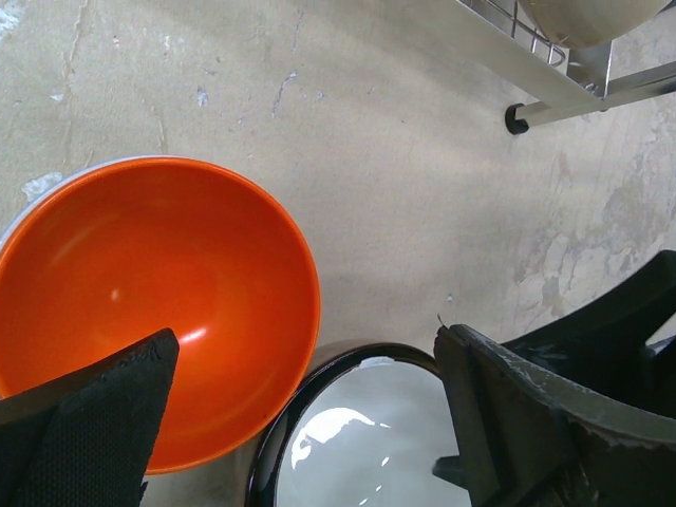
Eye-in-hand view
the orange bowl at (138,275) lateral offset from the fingertips - 0.073 m left
forward gap from fingertips along the approach axis to the orange bowl - 0.036 m
